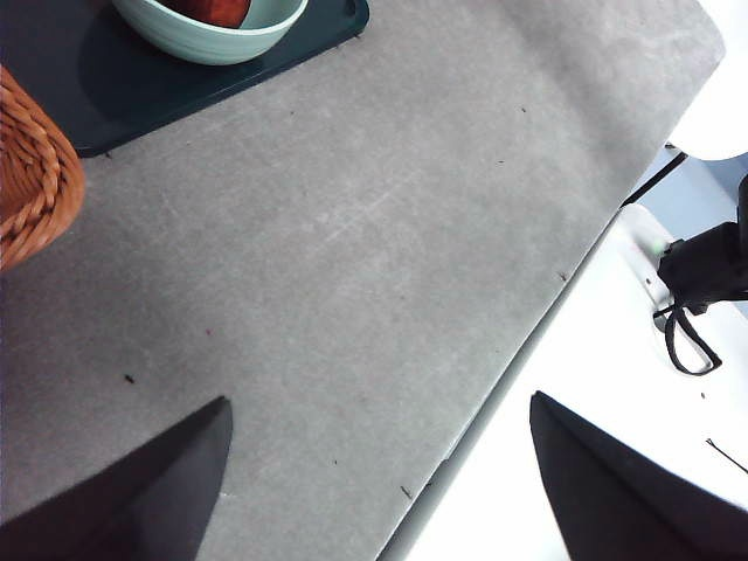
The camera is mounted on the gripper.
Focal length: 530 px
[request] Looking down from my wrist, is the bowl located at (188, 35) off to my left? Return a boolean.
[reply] True
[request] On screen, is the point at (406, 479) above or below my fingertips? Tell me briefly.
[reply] In the image, the point at (406, 479) is below the fingertips.
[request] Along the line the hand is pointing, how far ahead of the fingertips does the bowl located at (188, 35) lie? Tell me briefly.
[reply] Something like 21.6 centimetres.
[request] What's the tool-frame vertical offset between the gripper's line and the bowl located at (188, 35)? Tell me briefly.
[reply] Should be 9.5 centimetres up.
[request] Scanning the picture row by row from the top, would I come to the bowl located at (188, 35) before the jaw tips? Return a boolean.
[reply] True.
